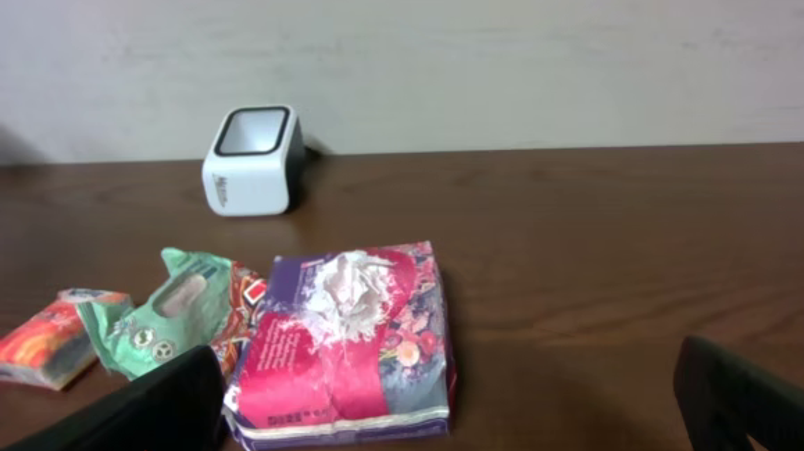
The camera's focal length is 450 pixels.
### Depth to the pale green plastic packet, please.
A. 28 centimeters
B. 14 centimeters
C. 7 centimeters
A.

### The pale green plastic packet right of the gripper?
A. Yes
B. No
B.

